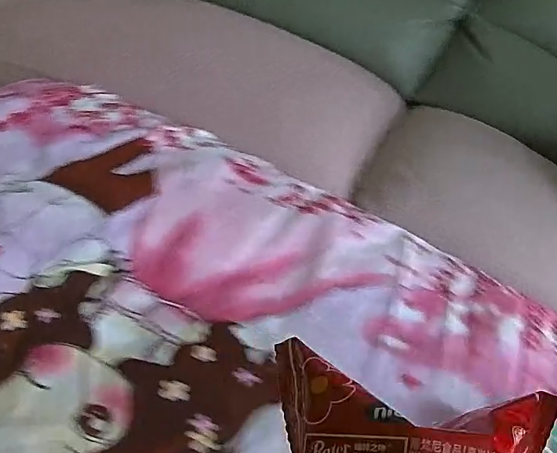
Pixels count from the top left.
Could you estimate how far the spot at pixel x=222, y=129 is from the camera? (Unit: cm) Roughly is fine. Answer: about 53 centimeters
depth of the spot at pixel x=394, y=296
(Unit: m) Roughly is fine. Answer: about 0.36 meters
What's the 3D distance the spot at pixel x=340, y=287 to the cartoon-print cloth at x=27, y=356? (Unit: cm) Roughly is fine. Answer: about 22 centimeters
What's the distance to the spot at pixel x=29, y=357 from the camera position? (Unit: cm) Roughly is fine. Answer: about 24 centimeters
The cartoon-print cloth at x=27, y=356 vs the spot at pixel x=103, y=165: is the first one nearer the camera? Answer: yes
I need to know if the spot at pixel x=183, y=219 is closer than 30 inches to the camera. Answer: yes
